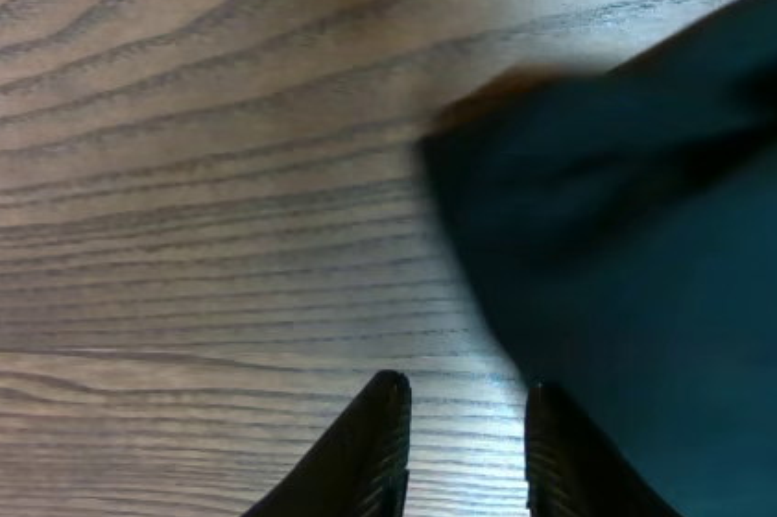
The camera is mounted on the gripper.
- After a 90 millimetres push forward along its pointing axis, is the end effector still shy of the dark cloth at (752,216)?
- nope
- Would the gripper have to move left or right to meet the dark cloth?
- right
